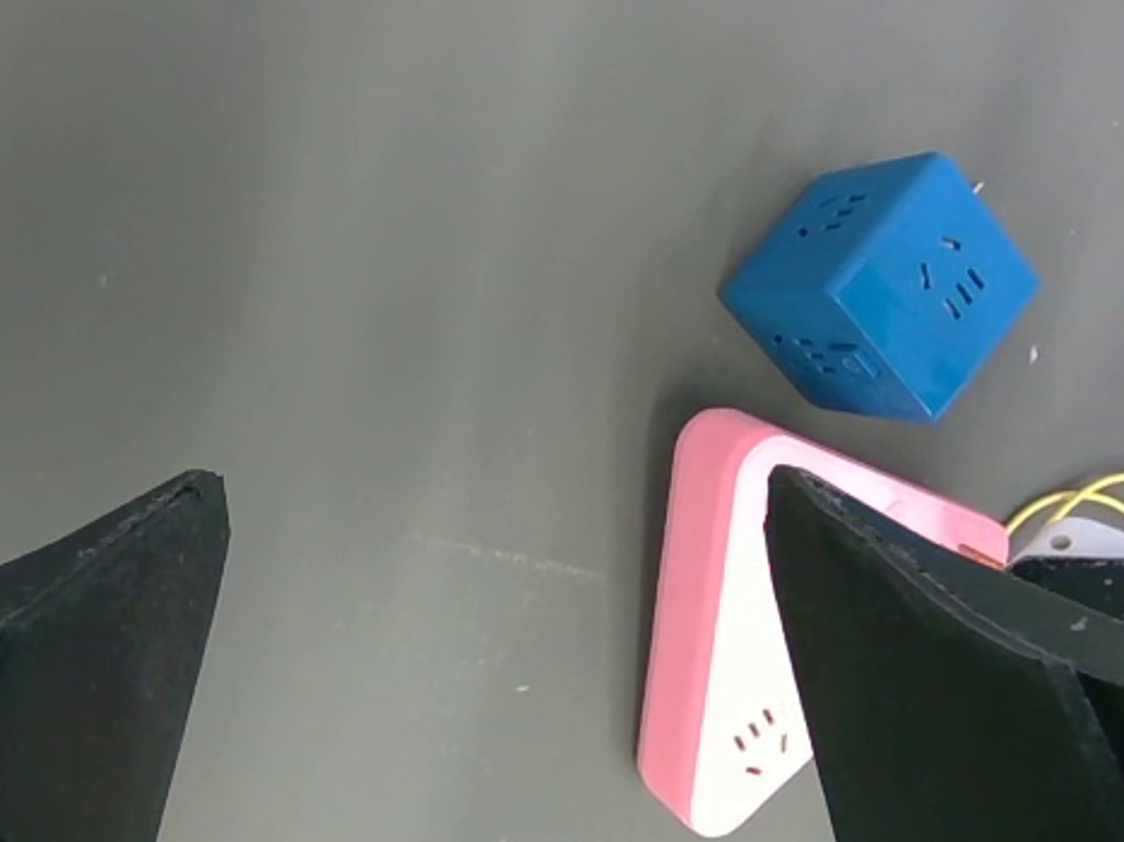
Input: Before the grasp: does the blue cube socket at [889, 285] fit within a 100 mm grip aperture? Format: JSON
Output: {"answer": true}
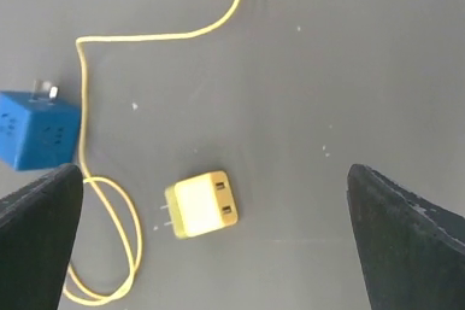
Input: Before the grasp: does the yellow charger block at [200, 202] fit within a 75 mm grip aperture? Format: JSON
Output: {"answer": true}
